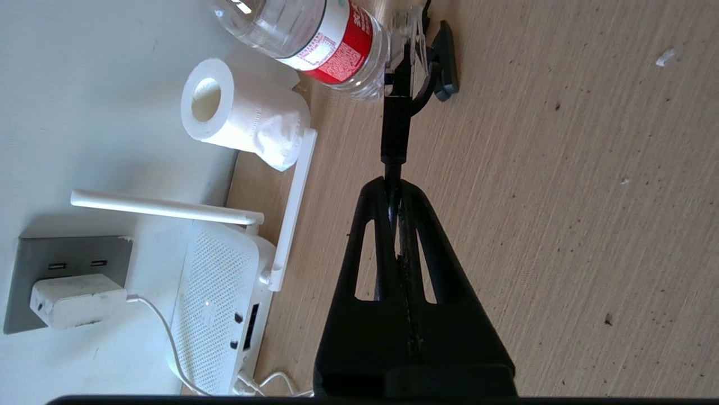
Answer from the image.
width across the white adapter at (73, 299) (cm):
5.0
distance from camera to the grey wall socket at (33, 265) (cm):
33.1
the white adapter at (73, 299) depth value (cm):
32.7
